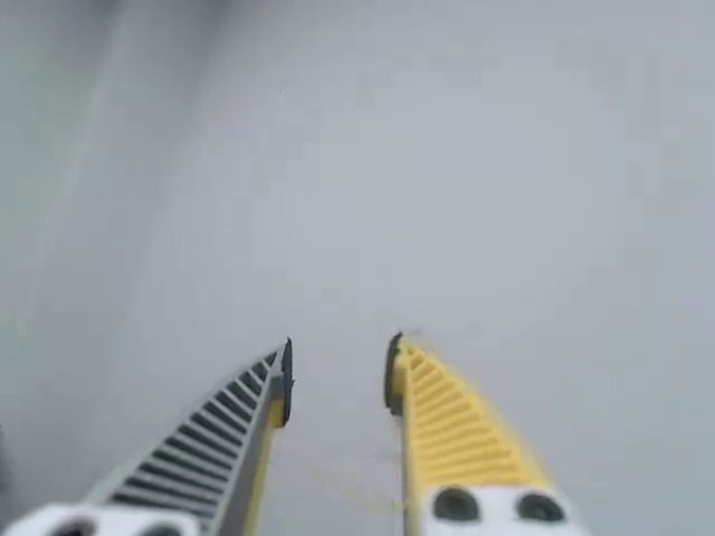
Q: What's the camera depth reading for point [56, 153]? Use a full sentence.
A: The distance from the camera to point [56, 153] comes out to 89.6 centimeters.
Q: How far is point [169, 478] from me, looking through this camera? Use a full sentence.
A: Judging by eye, point [169, 478] is 8.3 centimeters from the camera.
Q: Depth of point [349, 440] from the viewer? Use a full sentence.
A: Seen from the camera, point [349, 440] lies at a depth of 57.2 centimeters.
